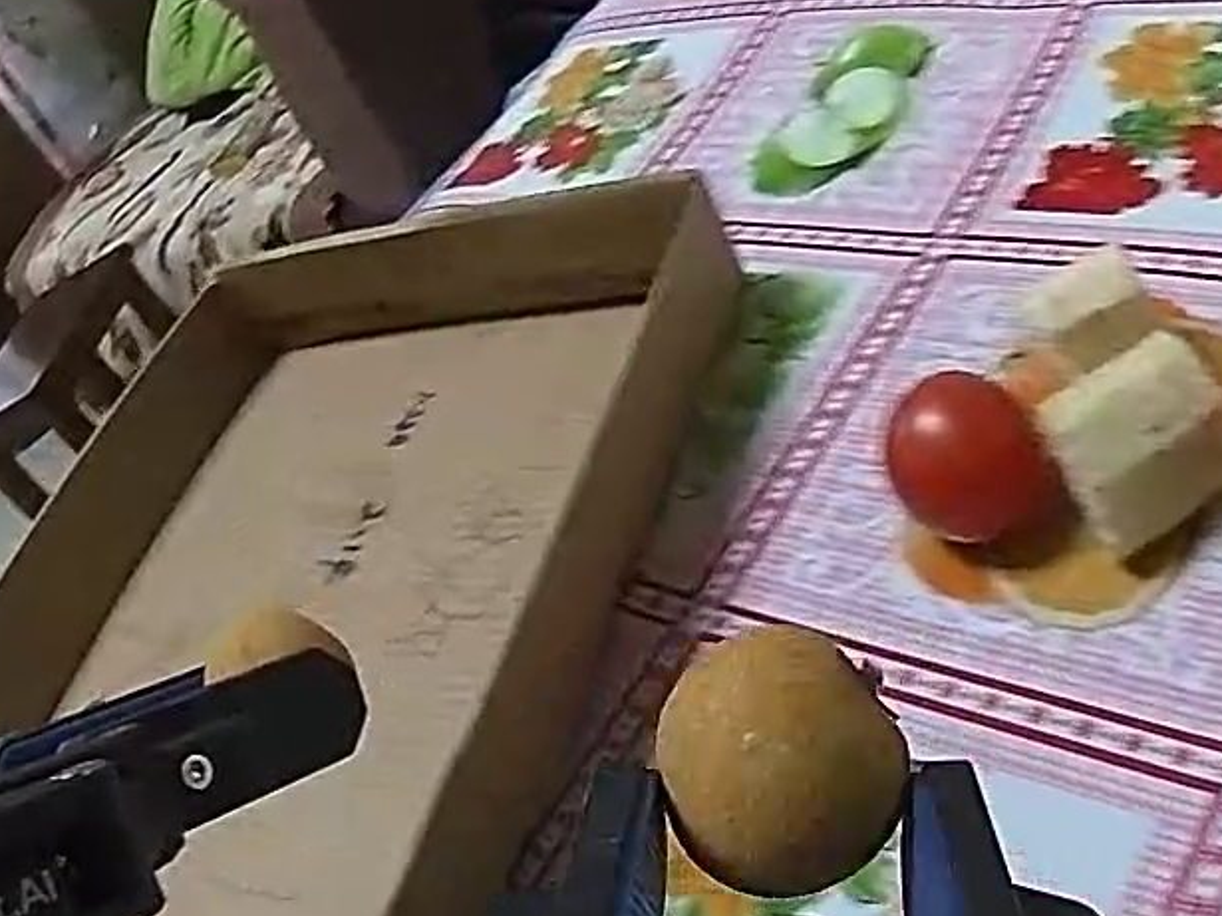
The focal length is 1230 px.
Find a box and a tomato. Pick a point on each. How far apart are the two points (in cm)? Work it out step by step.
Box: at (416, 436), depth ≈ 34.5 cm
Tomato: at (966, 463), depth ≈ 23.3 cm
Offset in the image plane ≈ 14.1 cm
Depth offset = 34.5 - 23.3 = 11.2 cm
Straight-line distance = √(offset in the image plane² + depth offset²) = √(14.1² + 11.2²) = 18.0 cm
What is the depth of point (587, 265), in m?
0.349
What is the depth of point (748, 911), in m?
0.212
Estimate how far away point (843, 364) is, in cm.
30.3
